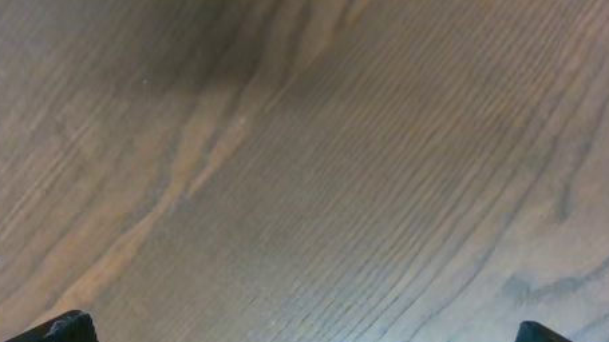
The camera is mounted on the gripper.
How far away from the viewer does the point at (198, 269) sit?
279 mm.
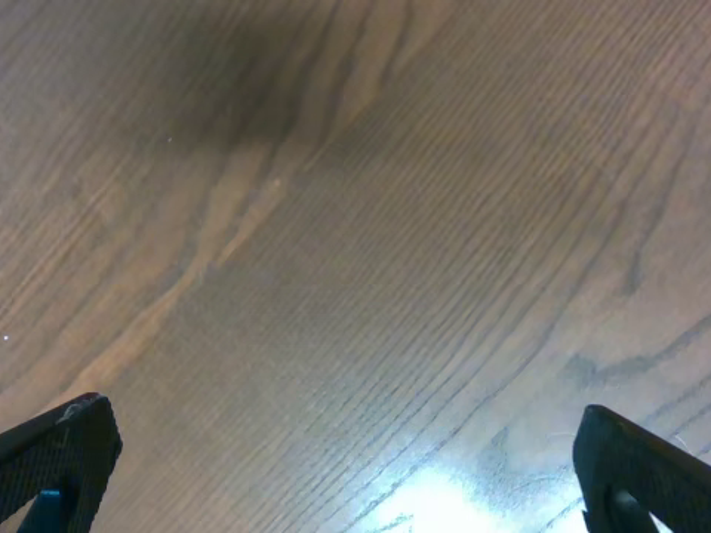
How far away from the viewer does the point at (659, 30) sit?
267 mm.
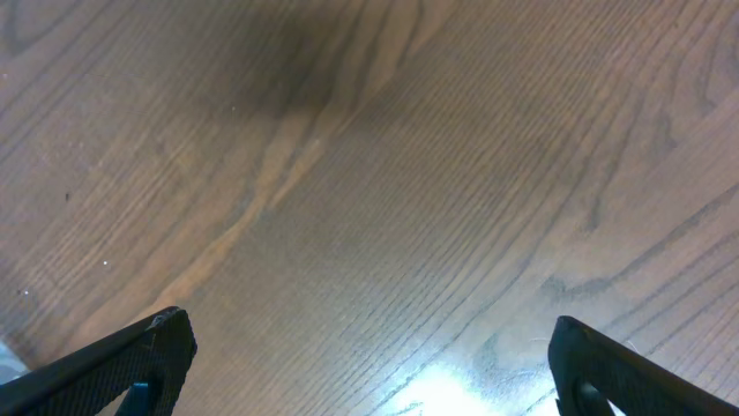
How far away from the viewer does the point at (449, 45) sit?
273 mm.
